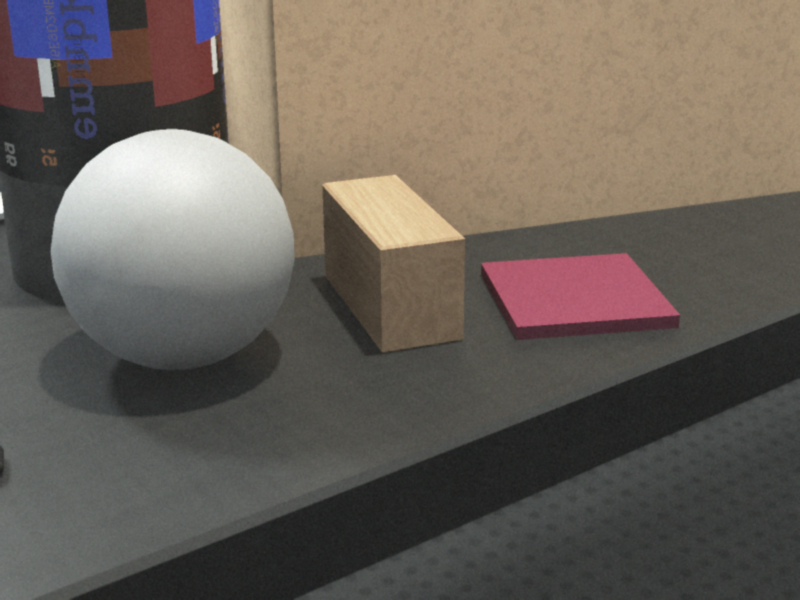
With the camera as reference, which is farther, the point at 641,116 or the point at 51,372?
the point at 641,116

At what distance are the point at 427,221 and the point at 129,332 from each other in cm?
9.5

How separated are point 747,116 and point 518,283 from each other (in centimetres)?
13.5

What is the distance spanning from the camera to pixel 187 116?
1.237ft

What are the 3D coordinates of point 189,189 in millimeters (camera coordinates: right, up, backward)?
(-54, 28, -312)

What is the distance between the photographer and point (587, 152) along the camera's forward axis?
1.464 ft

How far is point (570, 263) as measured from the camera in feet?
1.332

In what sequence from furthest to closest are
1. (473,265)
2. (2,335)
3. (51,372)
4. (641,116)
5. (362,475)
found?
1. (641,116)
2. (473,265)
3. (2,335)
4. (51,372)
5. (362,475)

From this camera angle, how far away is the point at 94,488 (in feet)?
0.957

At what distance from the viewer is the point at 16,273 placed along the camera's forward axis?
40.1cm

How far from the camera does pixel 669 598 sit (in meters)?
1.327

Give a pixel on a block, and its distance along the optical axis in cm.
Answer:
(394, 262), 34.5 cm

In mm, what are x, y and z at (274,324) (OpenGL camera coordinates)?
(-39, -8, -375)

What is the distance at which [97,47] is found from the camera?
35.5 cm

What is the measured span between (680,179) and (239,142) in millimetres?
170

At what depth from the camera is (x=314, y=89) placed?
0.403 metres

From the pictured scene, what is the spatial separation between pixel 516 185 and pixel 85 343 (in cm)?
16.6

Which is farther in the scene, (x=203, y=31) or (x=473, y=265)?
(x=473, y=265)
